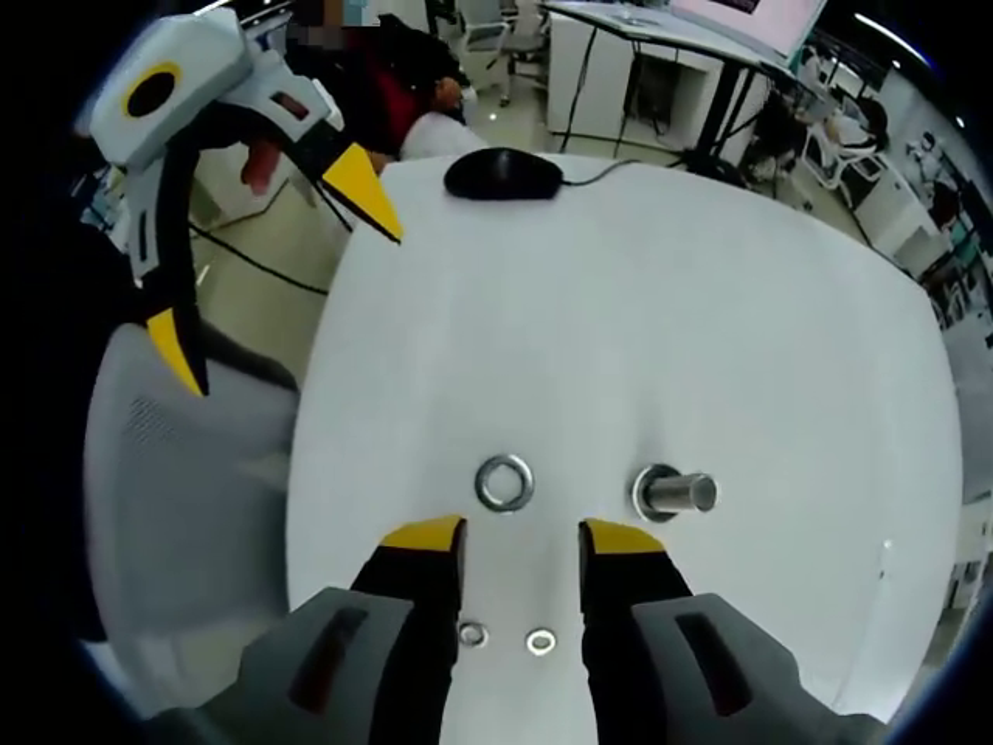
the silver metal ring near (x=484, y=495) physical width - 3.5 cm.
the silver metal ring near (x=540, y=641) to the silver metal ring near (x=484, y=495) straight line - 10.4 cm.
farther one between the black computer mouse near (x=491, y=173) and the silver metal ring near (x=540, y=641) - The black computer mouse.
